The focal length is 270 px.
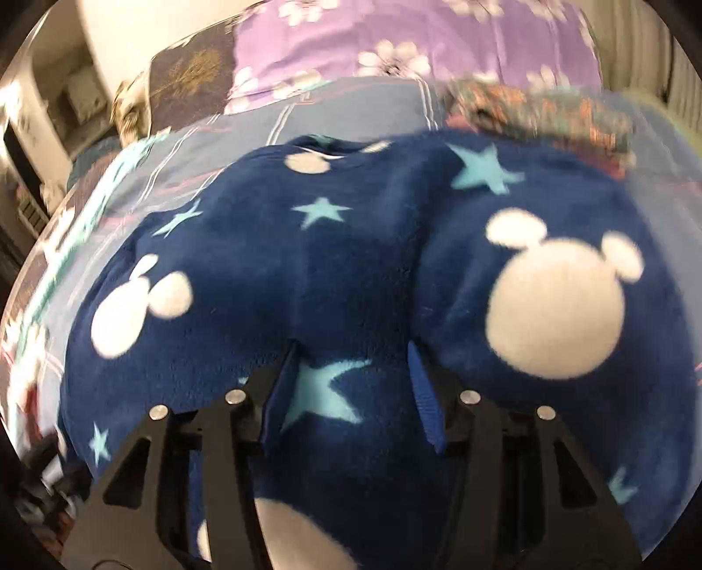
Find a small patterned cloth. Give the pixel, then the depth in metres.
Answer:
(540,114), 0.187 metres

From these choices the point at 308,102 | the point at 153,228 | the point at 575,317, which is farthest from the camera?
the point at 308,102

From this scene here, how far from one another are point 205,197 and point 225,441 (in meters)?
0.18

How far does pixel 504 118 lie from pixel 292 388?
26.2 cm

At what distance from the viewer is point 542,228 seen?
10.1cm

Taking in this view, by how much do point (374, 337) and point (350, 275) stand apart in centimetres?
2.9

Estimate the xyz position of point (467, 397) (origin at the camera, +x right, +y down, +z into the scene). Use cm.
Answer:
(3.5, 3.7, 7.1)

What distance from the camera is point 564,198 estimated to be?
11.0 centimetres

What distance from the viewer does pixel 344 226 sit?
0.436ft

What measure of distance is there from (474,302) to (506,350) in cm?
2.3

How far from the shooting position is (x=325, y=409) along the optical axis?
0.09m

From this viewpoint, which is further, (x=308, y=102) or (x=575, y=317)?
(x=308, y=102)

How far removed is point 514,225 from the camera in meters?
0.11

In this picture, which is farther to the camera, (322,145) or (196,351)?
(322,145)

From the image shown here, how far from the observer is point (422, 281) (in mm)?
116

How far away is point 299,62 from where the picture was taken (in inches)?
27.40

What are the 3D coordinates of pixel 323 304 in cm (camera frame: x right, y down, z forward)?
(-1.2, 1.2, 11.4)

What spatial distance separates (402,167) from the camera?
0.15 metres
